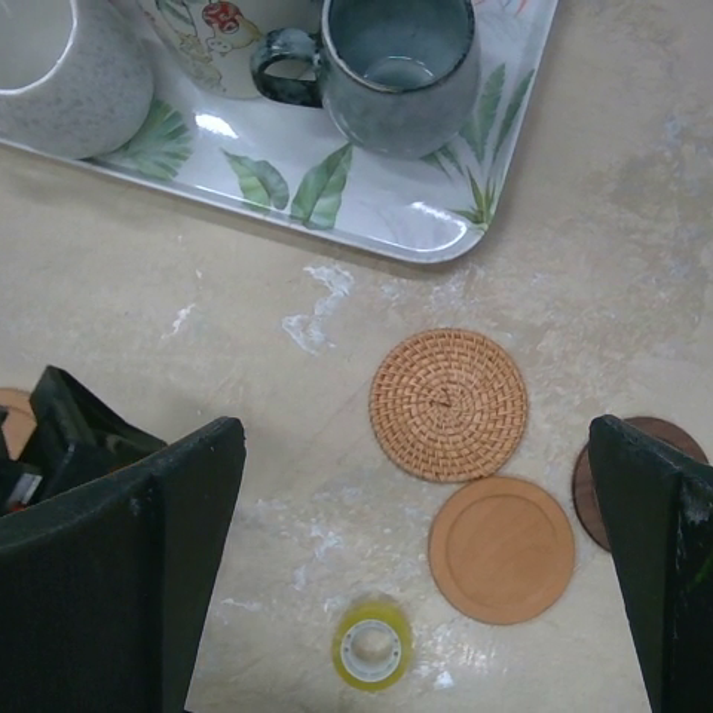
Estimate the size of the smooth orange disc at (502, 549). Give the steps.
Real span ≈ 8.9 cm
Edge pixels: (502, 477), (502, 623)
Span in pixels = 623 − 477 = 146 px
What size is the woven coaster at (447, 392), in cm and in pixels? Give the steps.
Real span ≈ 9.9 cm
Edge pixels: (370, 406), (526, 406)
Span in pixels = 526 − 370 = 156 px
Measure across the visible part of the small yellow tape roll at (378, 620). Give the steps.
Real span ≈ 4.7 cm
Edge pixels: (333, 646), (412, 646)
Span in pixels = 412 − 333 = 79 px
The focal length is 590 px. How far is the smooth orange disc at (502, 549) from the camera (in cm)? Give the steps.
Distance = focal length × real span ÷ span in pixels = 590 × 8.9 ÷ 146 = 36.0 cm
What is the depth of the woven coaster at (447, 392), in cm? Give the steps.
Distance = focal length × real span ÷ span in pixels = 590 × 9.9 ÷ 156 = 37.4 cm
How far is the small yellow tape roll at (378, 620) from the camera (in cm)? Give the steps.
Distance = focal length × real span ÷ span in pixels = 590 × 4.7 ÷ 79 = 35.1 cm
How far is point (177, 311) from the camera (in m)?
0.378
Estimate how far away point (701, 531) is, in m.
0.090
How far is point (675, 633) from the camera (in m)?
0.100
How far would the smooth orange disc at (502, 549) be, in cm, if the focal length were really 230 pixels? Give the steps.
Distance = focal length × real span ÷ span in pixels = 230 × 8.9 ÷ 146 = 14.0 cm
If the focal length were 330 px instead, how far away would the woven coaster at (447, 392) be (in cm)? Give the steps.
Distance = focal length × real span ÷ span in pixels = 330 × 9.9 ÷ 156 = 20.9 cm
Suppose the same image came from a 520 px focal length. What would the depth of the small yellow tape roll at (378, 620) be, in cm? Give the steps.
Distance = focal length × real span ÷ span in pixels = 520 × 4.7 ÷ 79 = 30.9 cm
